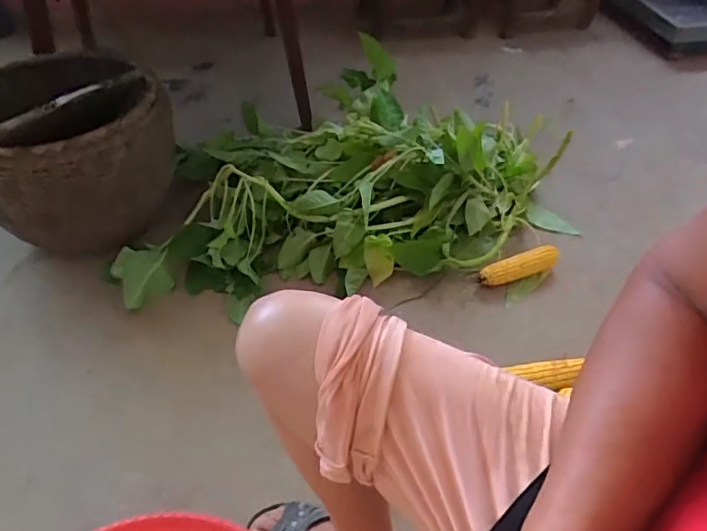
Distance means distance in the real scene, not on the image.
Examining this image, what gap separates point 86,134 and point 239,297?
0.404 meters

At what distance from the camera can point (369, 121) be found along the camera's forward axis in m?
1.140

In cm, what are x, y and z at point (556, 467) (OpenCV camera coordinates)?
(11.7, 11.6, 30.5)

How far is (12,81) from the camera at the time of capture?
1.078 meters

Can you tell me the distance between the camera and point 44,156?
33.55 inches

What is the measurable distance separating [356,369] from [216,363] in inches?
22.74

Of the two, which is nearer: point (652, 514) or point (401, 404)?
point (652, 514)

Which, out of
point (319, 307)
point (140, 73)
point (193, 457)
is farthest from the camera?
point (140, 73)

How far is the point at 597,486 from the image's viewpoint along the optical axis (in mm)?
290

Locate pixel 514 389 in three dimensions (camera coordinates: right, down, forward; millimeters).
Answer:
(135, 103, 444)

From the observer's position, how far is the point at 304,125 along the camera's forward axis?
1.433 metres

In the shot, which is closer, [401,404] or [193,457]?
[401,404]

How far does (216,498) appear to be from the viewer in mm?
835

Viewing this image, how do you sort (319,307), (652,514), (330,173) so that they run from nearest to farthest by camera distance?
(652,514)
(319,307)
(330,173)

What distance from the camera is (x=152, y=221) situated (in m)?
1.203

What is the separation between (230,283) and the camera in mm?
1068

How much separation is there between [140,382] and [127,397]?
0.032 meters

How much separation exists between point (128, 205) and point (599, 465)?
1.048 metres

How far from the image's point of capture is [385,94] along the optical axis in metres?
1.176

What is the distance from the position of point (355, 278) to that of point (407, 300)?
4.51 inches

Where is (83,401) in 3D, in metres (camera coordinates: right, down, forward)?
(-0.459, 0.231, 0.902)

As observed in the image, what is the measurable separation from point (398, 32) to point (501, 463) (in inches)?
67.53

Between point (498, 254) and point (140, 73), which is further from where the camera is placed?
point (498, 254)
